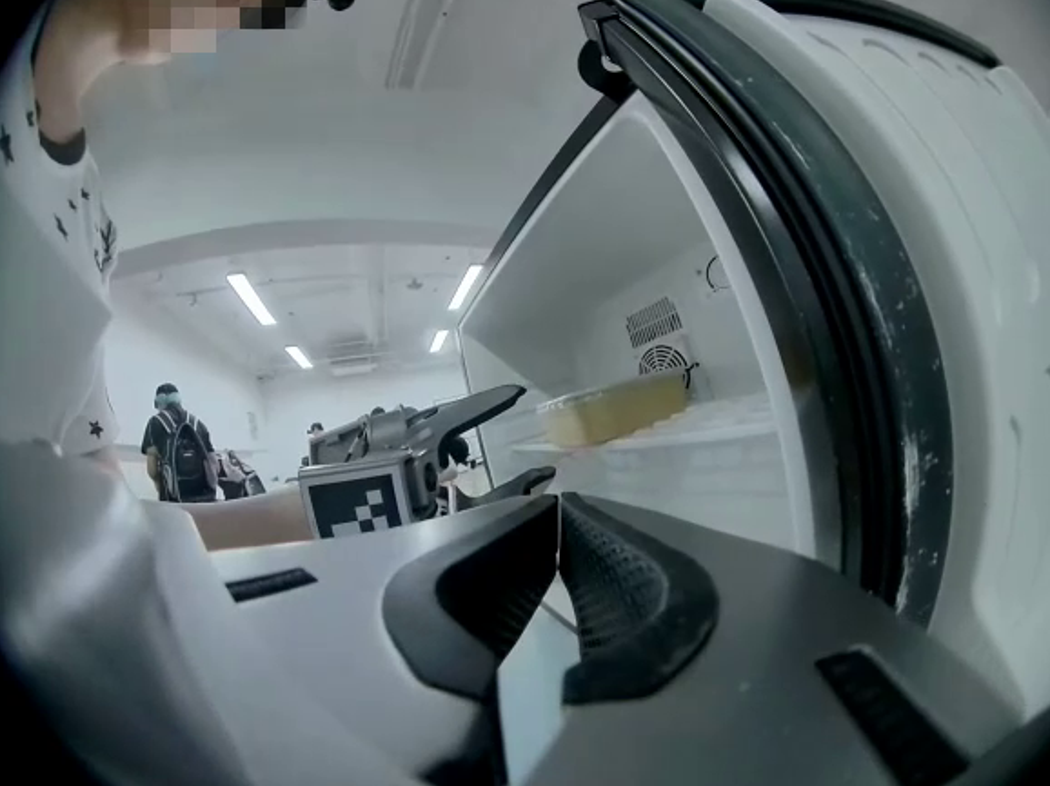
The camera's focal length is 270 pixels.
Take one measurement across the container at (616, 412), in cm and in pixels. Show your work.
Real span ≈ 15.4 cm
Edge pixels: (546, 430), (687, 393)
Span in the image = √((687 - 546)² + (430 - 393)²) = 146 px
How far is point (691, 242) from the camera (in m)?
0.29
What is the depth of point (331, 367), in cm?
382.1
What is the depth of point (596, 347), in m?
0.46
